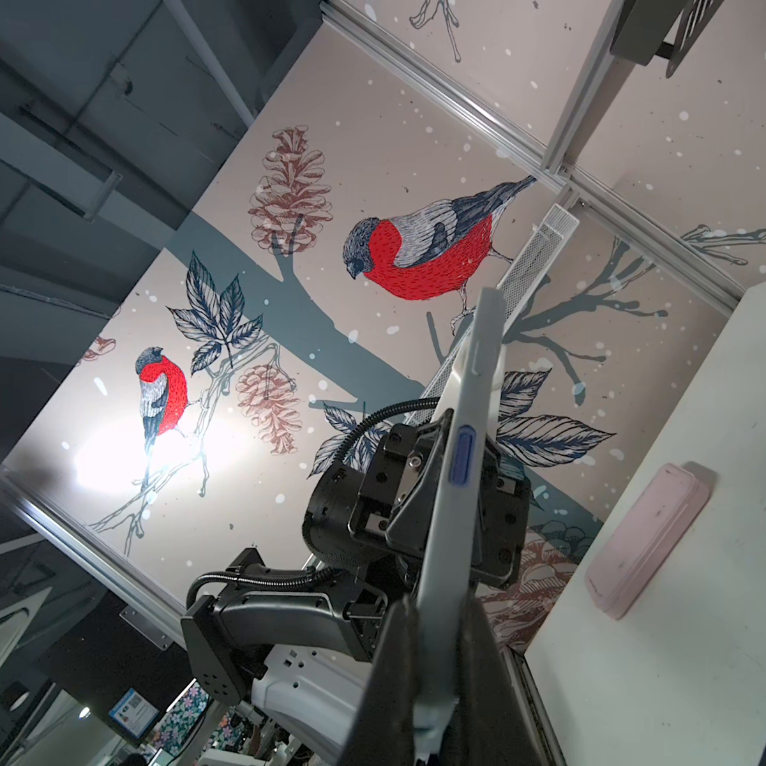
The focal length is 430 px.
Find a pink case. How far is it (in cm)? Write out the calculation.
Pixel: (653, 525)
Edges: (596, 604), (690, 473)
Span in pixels = sqrt((690 - 596)**2 + (604 - 473)**2) = 161 px
Real span ~ 20.0 cm
Depth = focal length * real span / span in pixels = 430 * 20.0 / 161 = 53.4 cm
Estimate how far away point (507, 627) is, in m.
0.785
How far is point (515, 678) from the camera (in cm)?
68.7
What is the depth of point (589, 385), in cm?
81.9
